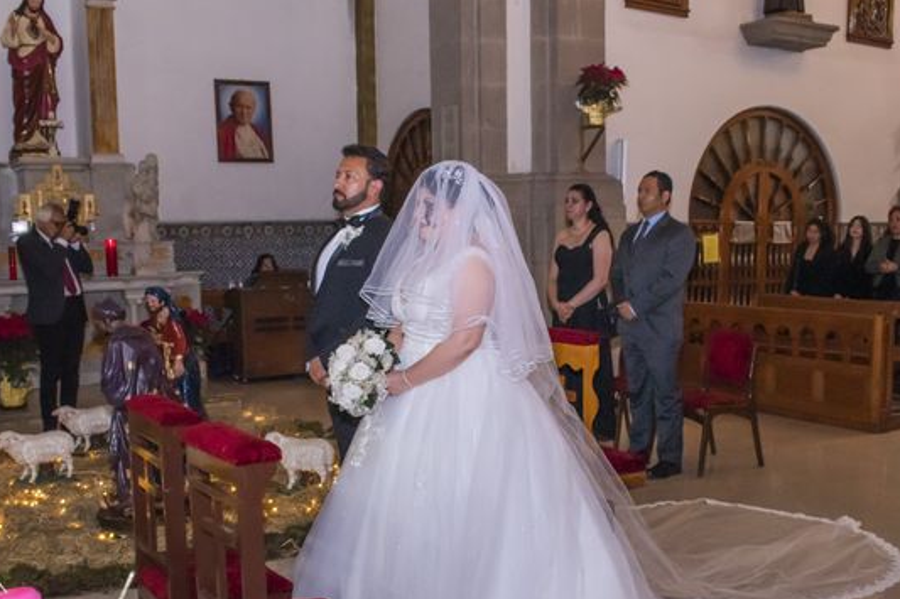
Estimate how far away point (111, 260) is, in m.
10.266
